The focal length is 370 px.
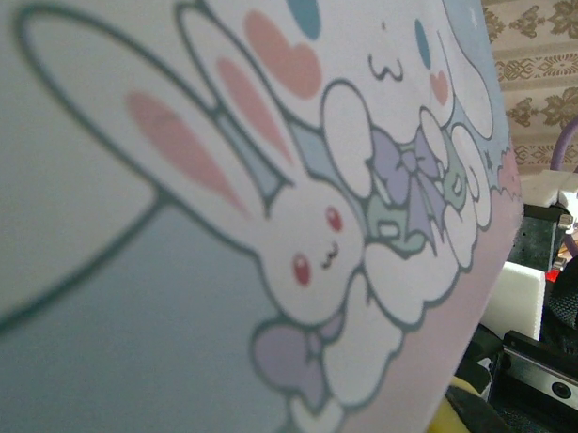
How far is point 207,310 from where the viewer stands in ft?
0.16

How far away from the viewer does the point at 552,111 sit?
1.938 feet

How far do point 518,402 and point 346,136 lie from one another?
0.15 metres

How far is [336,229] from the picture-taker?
0.06m

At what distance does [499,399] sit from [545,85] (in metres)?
0.62

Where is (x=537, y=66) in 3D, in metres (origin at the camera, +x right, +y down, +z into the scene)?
(0.404, -0.245, 0.587)

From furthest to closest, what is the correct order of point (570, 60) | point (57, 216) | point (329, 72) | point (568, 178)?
point (570, 60), point (568, 178), point (329, 72), point (57, 216)

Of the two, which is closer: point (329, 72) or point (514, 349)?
point (329, 72)

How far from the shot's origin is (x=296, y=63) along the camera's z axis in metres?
0.06

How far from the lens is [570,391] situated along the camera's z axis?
0.437 ft

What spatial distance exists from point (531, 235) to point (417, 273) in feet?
0.26

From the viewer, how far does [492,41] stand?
606 millimetres

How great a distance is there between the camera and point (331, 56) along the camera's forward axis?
0.213ft

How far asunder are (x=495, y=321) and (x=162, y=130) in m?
0.16

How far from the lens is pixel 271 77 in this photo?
5.7cm

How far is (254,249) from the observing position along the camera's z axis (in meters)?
0.05

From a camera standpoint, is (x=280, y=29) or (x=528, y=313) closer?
(x=280, y=29)

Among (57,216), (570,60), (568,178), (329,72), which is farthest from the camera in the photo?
(570,60)

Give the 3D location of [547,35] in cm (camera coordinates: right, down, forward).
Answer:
(41.1, -28.9, 57.5)

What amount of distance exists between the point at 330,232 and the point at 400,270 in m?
0.02

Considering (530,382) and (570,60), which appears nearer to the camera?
(530,382)

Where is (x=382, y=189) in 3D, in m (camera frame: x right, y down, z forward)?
(0.019, -0.005, 0.072)
